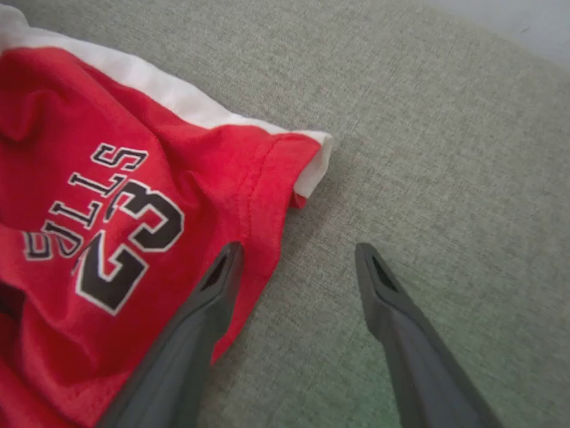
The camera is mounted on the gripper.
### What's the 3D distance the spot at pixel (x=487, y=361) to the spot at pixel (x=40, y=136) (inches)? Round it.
roughly 8 inches

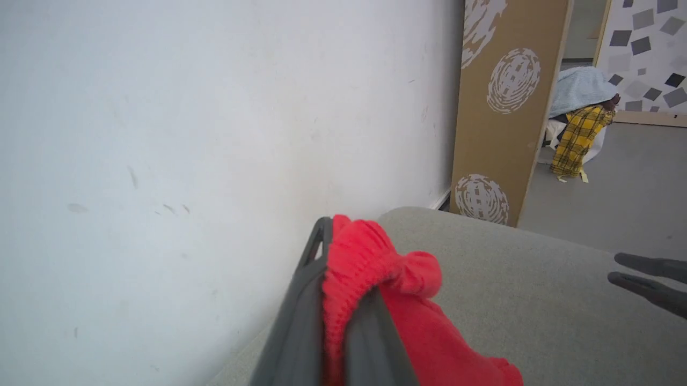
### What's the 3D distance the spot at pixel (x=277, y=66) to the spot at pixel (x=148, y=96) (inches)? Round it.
roughly 7 inches

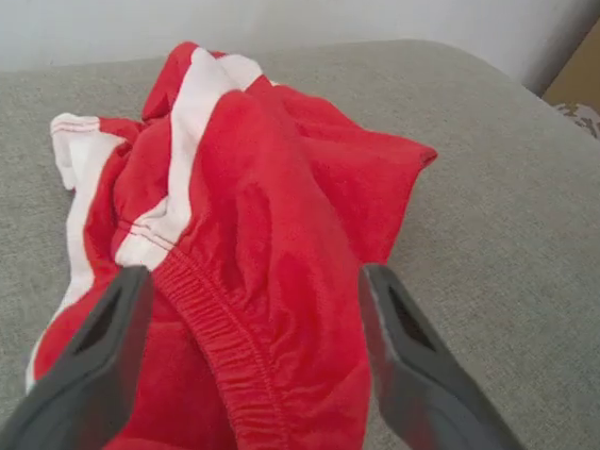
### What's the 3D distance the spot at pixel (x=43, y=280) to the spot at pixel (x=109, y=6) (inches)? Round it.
roughly 13 inches

